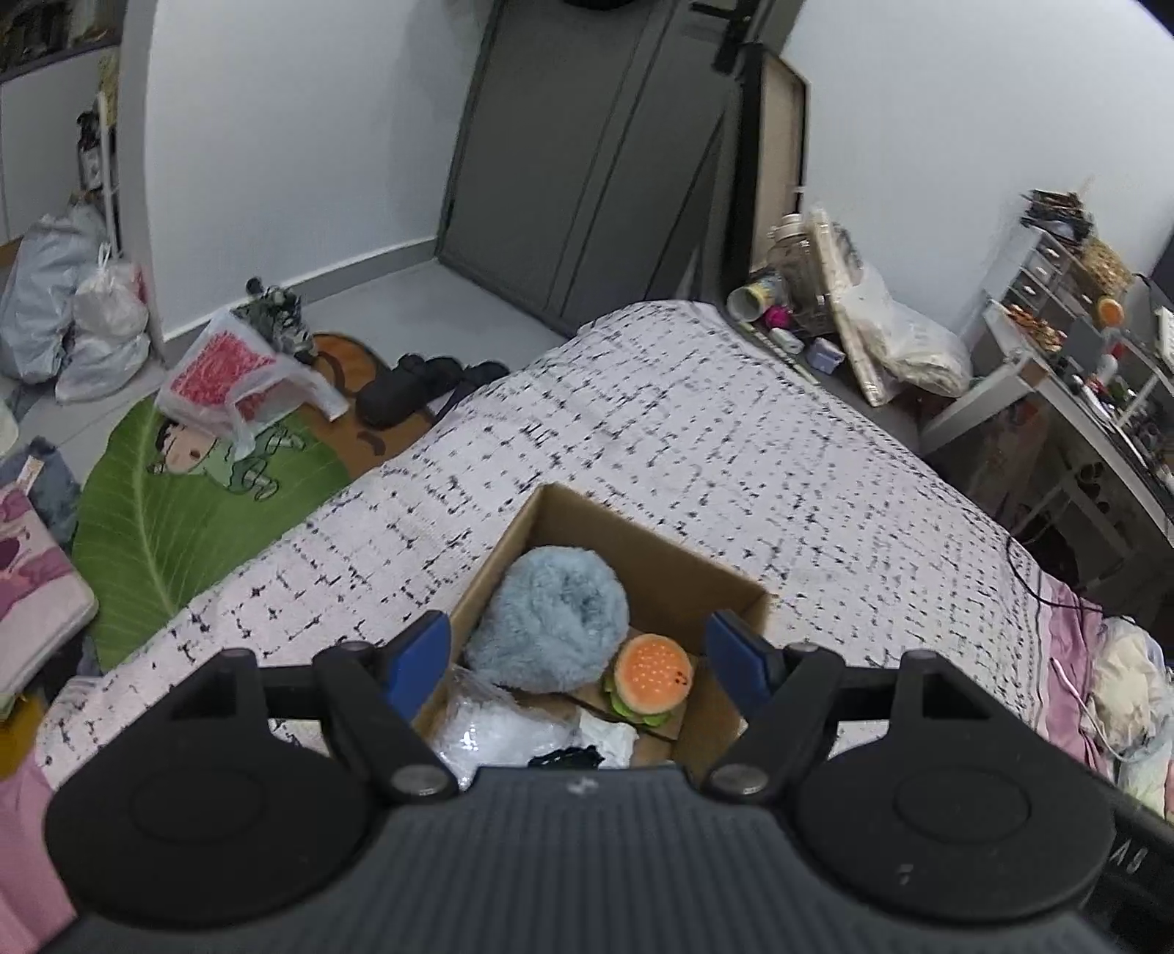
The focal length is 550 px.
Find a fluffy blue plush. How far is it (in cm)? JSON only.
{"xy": [552, 627], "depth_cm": 27.8}
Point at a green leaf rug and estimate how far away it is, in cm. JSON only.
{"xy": [169, 514], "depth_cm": 76.3}
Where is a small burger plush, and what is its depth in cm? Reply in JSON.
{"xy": [650, 680], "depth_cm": 31.3}
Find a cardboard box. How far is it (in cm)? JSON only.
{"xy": [674, 588], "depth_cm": 33.3}
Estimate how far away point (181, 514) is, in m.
0.775
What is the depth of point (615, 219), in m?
1.234
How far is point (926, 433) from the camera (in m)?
0.816
